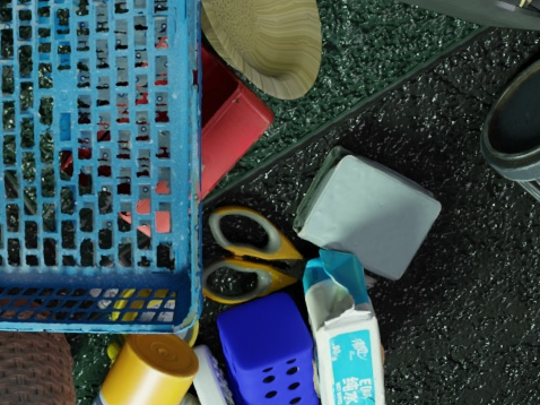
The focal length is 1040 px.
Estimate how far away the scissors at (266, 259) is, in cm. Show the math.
Edge pixels: (203, 271), (303, 269)
True size across the view ~ 10.4 cm
Size in the image = sqrt((303 - 203)**2 + (271 - 269)**2) = 100 px
Depth = focal length * true size / size in the image = 1040 * 10.4 / 100 = 108.2 cm
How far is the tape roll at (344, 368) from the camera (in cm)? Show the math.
Edge pixels: (348, 325), (348, 404)
True size across the view ~ 8.8 cm
Size in the image = 404 - 325 = 79 px
Depth = focal length * true size / size in the image = 1040 * 8.8 / 79 = 115.8 cm
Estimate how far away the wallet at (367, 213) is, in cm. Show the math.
Edge pixels: (309, 186), (422, 243)
True size across the view ~ 12.9 cm
Size in the image = sqrt((422 - 309)**2 + (243 - 186)**2) = 127 px
Depth = focal length * true size / size in the image = 1040 * 12.9 / 127 = 105.6 cm
